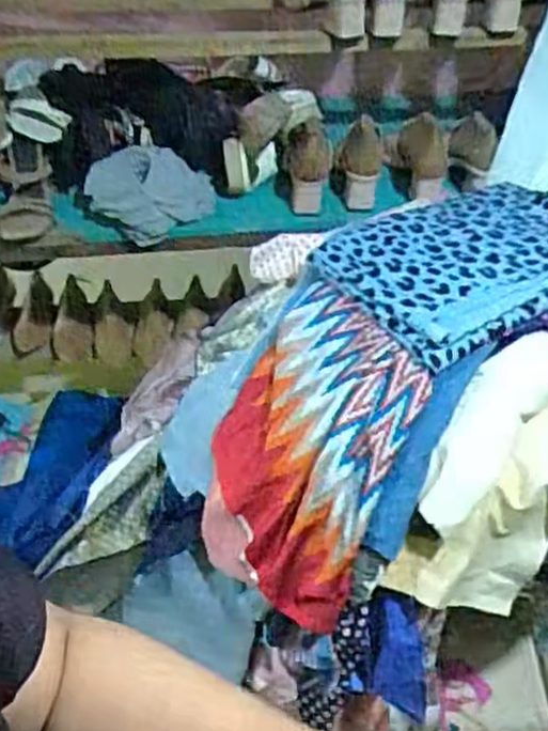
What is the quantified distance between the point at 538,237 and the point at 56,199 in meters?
0.723

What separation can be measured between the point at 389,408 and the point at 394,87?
33.66 inches

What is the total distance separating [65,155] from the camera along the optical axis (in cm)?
131.1

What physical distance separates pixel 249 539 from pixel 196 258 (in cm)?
77.4

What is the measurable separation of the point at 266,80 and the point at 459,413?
2.523ft

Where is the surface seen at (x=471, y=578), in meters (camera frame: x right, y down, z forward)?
(0.250, 0.271, 0.977)

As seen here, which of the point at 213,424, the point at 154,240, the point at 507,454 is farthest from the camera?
the point at 154,240

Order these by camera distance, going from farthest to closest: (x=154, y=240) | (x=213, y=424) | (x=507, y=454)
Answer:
(x=154, y=240) > (x=213, y=424) > (x=507, y=454)

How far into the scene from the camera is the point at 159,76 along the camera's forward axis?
122.9cm

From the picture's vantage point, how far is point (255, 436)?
1044mm

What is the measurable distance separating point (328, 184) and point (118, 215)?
355 millimetres

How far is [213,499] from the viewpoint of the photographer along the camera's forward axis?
3.498 ft

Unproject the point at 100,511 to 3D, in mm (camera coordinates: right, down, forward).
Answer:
(-272, 229, 1190)

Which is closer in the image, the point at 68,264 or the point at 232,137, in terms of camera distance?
the point at 232,137

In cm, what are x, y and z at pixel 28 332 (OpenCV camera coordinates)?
(-50.5, -6.7, 156.3)

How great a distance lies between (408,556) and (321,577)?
0.112 metres

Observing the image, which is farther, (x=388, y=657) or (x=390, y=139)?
(x=390, y=139)

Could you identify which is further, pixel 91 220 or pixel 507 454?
pixel 91 220

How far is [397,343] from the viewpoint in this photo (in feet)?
3.124

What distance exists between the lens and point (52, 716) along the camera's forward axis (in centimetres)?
34.4

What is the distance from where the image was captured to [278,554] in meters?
0.998

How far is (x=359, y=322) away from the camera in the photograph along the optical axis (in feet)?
3.257

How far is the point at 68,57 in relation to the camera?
123.4 cm
